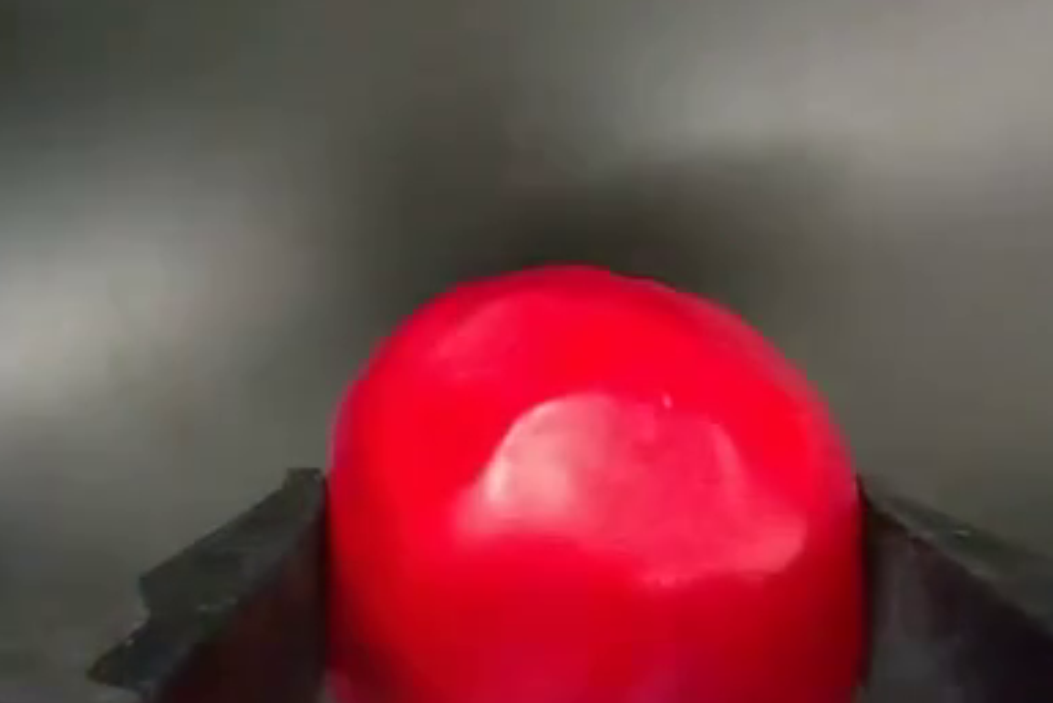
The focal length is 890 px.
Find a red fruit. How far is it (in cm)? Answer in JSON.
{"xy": [600, 592], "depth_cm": 8.5}
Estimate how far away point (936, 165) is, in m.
0.177
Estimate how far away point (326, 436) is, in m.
0.196
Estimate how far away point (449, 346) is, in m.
0.096
